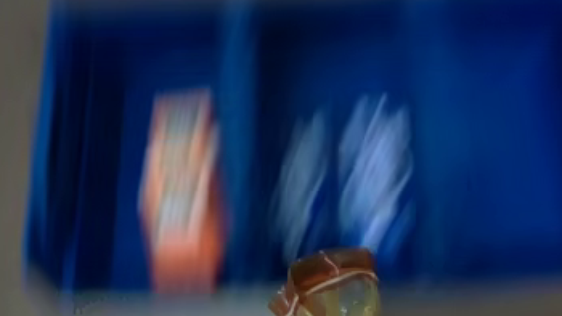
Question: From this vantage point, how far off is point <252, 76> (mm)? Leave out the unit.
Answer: 264

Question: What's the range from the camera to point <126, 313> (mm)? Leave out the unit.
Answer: 316

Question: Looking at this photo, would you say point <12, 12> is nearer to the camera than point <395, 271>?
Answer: No

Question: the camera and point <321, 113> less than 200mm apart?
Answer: No

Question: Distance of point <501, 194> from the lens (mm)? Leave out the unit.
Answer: 305

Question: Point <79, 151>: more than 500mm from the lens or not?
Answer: No

